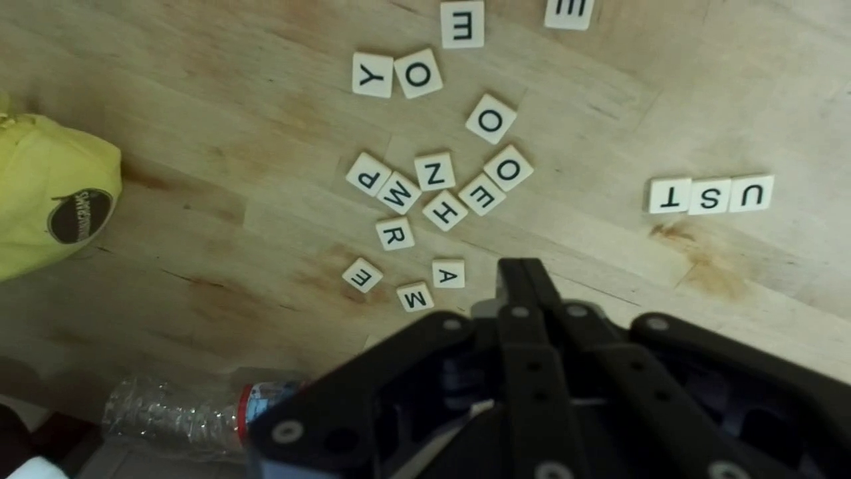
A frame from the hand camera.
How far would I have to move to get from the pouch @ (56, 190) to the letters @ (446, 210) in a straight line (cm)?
about 19.1 centimetres
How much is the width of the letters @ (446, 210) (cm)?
about 1.9 centimetres
